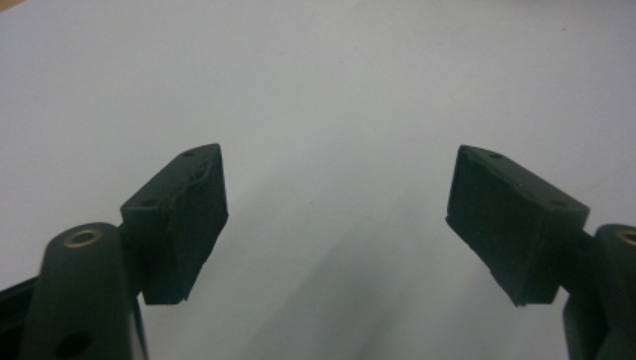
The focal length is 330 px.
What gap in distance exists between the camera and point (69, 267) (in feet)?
0.20

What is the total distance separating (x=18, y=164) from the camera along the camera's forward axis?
0.604ft

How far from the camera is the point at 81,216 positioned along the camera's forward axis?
0.524 feet

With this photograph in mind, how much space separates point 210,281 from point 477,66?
0.610 feet

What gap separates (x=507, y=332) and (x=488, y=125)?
0.10 meters

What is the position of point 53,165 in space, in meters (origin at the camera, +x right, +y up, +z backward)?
(-0.148, 0.008, -0.181)

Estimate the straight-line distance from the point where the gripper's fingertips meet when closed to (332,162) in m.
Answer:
0.06

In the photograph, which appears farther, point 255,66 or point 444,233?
point 255,66

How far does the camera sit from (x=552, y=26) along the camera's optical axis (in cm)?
20.6

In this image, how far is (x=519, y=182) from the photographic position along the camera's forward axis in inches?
3.19

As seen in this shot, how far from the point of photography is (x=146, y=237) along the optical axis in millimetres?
72

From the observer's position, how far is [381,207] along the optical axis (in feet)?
0.48

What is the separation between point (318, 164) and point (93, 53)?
0.20m

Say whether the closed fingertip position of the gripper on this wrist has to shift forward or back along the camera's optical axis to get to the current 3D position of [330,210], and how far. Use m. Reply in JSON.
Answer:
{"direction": "forward", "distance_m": 0.041}

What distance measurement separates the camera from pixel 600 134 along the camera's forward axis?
0.515 feet

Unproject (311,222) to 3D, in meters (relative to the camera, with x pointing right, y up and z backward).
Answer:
(-0.003, -0.019, -0.146)

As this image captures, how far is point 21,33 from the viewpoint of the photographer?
267 mm

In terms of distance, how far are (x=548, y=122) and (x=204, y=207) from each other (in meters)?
0.17

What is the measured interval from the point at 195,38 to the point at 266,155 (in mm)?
131

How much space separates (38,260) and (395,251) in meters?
0.16

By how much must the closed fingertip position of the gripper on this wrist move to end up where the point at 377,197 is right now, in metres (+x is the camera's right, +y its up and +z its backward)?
(0.022, -0.012, -0.042)

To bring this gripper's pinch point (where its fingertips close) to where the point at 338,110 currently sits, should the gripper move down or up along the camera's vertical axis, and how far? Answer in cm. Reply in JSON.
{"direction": "up", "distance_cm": 3.5}

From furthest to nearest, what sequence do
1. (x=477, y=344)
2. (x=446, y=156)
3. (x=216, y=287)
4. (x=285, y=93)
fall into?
1. (x=285, y=93)
2. (x=446, y=156)
3. (x=216, y=287)
4. (x=477, y=344)

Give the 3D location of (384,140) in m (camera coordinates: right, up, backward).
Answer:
(0.034, 0.021, -0.168)

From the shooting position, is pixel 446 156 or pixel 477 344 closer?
pixel 477 344

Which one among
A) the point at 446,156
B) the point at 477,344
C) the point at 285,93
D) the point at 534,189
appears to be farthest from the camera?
the point at 285,93

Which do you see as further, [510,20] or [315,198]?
[510,20]
